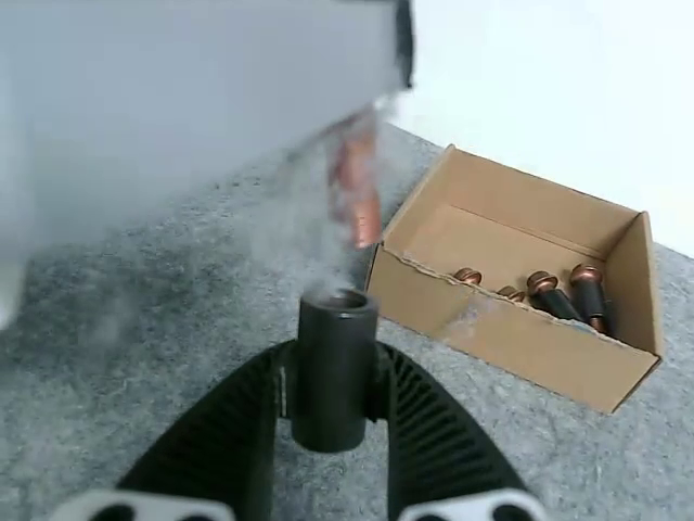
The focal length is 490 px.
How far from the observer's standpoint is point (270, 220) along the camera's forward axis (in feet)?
1.137

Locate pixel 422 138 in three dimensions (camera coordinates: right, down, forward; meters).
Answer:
(0.065, -0.126, 0.503)

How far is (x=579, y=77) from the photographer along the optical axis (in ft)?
1.322

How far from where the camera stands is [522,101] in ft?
1.433

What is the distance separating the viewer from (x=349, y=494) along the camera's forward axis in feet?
0.684

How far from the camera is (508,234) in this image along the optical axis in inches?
15.11

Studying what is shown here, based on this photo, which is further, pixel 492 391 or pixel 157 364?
pixel 492 391

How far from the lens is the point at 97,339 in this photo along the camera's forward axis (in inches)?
9.68

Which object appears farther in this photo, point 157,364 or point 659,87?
point 659,87

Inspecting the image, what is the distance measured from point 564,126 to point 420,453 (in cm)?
40.7

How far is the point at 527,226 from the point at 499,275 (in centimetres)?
6.7

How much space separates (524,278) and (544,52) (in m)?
0.200

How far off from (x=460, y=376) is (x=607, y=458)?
8.1 centimetres

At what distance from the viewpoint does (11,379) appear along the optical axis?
22.1 cm

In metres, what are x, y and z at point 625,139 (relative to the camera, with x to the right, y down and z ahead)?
(0.219, -0.100, 0.405)

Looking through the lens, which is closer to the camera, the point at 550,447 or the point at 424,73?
the point at 550,447

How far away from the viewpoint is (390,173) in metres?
0.432
